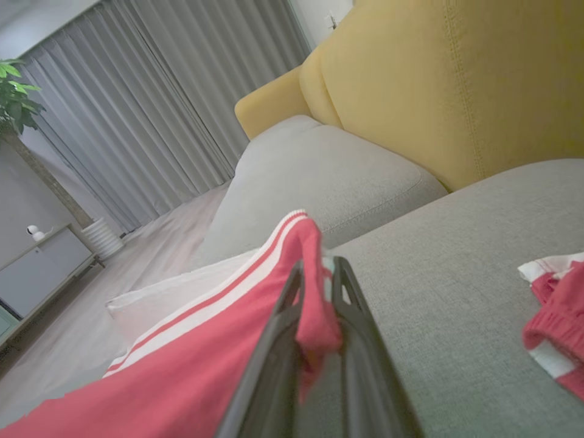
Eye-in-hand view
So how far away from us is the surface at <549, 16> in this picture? The surface at <549, 16> lies at roughly 37.9 centimetres from the camera.
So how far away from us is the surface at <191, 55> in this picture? The surface at <191, 55> lies at roughly 329.4 centimetres from the camera.
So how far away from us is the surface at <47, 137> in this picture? The surface at <47, 137> lies at roughly 350.1 centimetres from the camera.
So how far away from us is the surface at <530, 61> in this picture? The surface at <530, 61> lies at roughly 39.9 centimetres from the camera.
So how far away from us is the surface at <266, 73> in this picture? The surface at <266, 73> lies at roughly 336.7 centimetres from the camera.
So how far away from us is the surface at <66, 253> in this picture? The surface at <66, 253> lies at roughly 260.8 centimetres from the camera.
